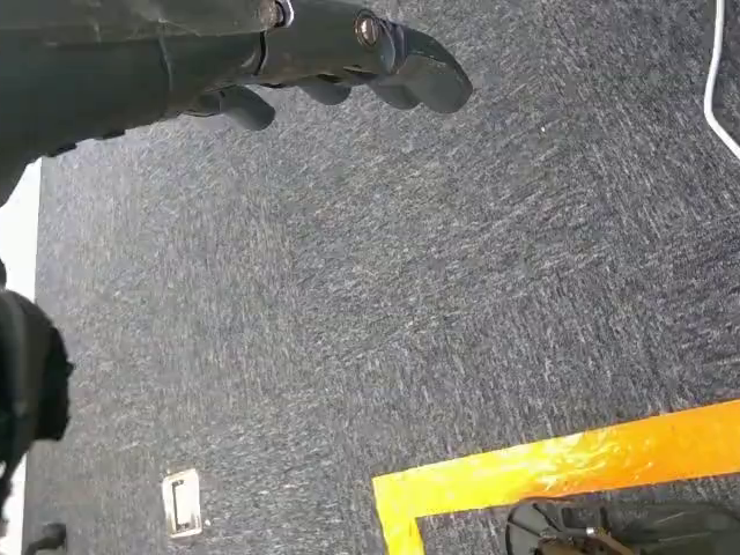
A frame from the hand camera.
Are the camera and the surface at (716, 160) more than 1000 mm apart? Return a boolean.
False
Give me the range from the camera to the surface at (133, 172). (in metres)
1.180 m.
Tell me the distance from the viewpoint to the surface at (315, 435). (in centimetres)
71.1 cm.
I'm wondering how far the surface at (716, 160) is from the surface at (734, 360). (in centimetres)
19.7 cm.
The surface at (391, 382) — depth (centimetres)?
65.7 cm.
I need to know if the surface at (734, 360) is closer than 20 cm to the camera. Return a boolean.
False
